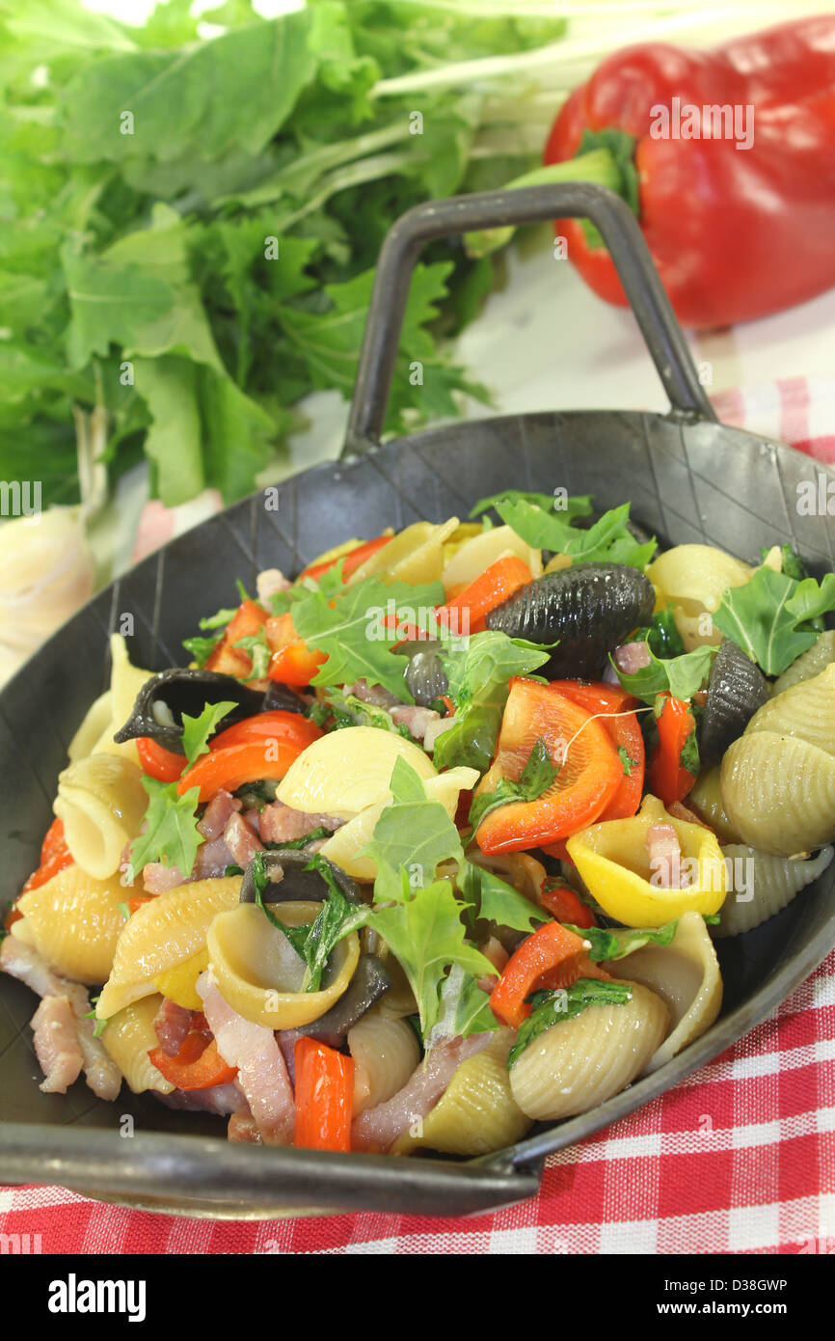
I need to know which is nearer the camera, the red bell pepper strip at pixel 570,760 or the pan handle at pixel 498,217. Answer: red bell pepper strip
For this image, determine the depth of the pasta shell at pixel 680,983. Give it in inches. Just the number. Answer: 10.9
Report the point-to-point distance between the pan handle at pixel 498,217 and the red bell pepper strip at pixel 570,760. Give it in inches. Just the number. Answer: 5.7
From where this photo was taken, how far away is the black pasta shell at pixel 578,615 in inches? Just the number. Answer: 11.9
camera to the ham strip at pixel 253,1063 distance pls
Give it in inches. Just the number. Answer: 11.0
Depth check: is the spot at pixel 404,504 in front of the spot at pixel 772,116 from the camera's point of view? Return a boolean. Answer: True
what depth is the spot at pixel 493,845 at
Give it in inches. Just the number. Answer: 11.2
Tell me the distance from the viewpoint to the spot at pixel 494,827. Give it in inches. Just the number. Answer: 11.2
